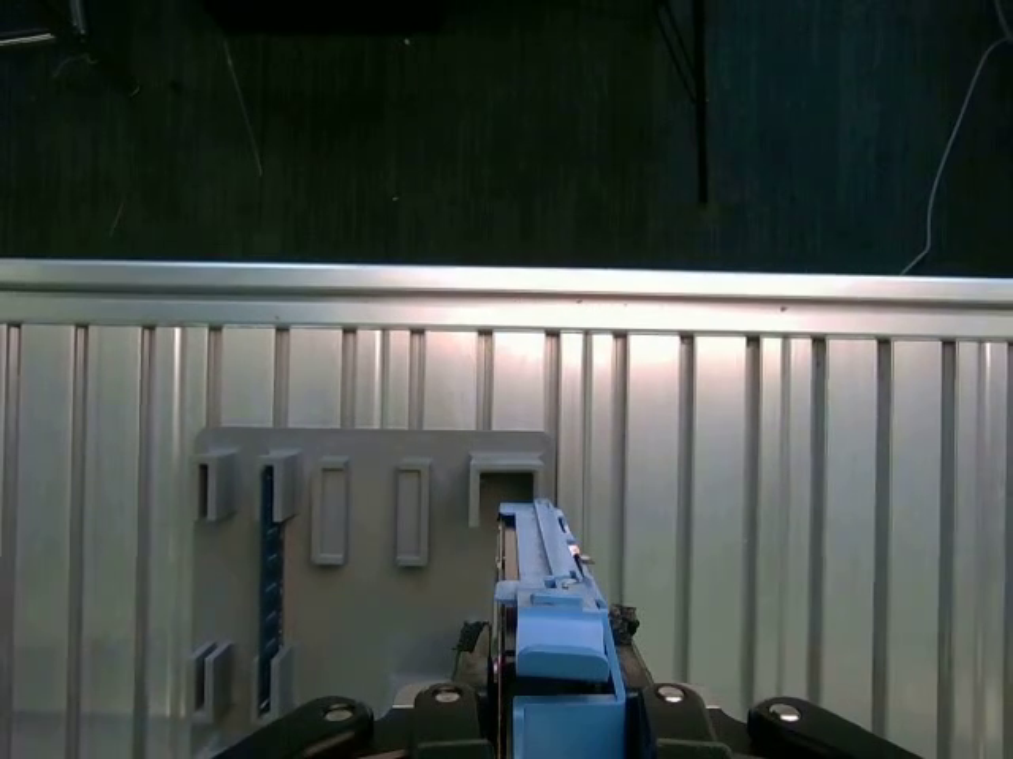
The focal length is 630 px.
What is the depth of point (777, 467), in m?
0.367
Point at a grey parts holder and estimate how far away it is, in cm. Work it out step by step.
Location: (377, 517)
Edge pixels: (373, 430), (373, 707)
Size in pixels = 707 - 430 = 277 px
Physical size ≈ 16.0 cm
Depth = focal length * physical size / size in pixels = 630 * 16.0 / 277 = 36.4 cm
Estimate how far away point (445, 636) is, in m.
0.355
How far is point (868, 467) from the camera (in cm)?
36.8
